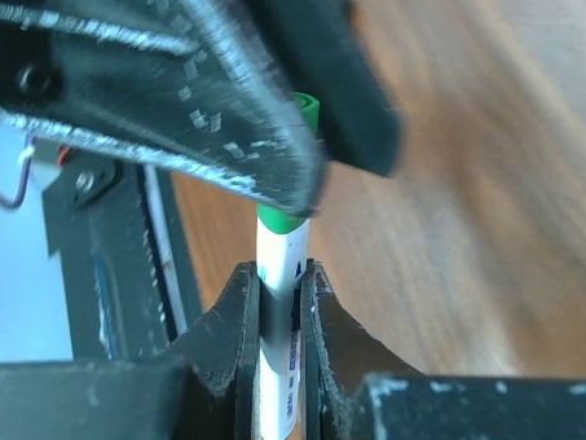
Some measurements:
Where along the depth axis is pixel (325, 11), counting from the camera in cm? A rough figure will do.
About 11 centimetres.

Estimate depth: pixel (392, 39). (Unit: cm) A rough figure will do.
About 27 centimetres.

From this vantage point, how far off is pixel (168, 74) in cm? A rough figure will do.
About 10 centimetres.

